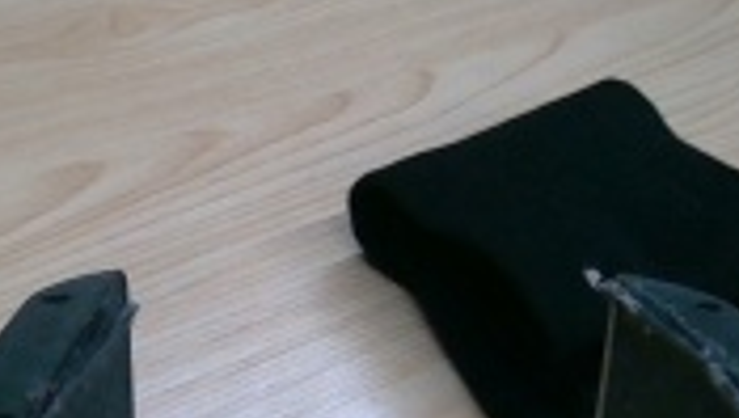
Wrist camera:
> Distance from camera to the point at (724, 31) minus distance to the point at (508, 90): what is it?
(A) 1.2 inches
(B) 2.5 inches
(B)
> Let me know the depth of the point at (403, 306).
(A) 4.6 inches
(B) 9.0 inches
(B)
> Please give distance of the point at (171, 390) from the point at (268, 403).
(A) 0.8 inches
(B) 2.2 inches
(C) 3.7 inches
(D) 1.4 inches
(A)
> Of the two, the point at (339, 2) and the point at (171, 390), which one is farther back?
(A) the point at (339, 2)
(B) the point at (171, 390)
(A)
> From this vantage point, how far off is the point at (525, 276)?
(A) 45.3 inches
(B) 13.9 inches
(C) 7.7 inches
(D) 25.1 inches
(C)
